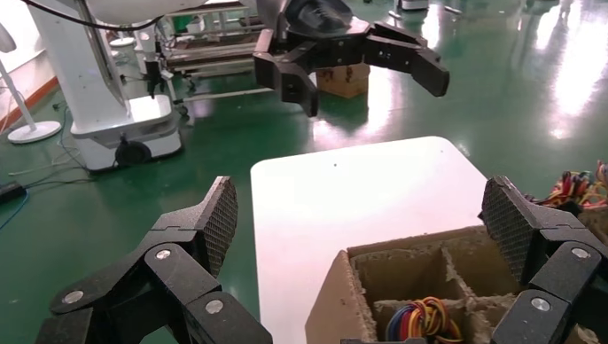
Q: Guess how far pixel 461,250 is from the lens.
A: 41 cm
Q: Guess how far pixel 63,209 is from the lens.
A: 215 cm
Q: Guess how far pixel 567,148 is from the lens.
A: 221 cm
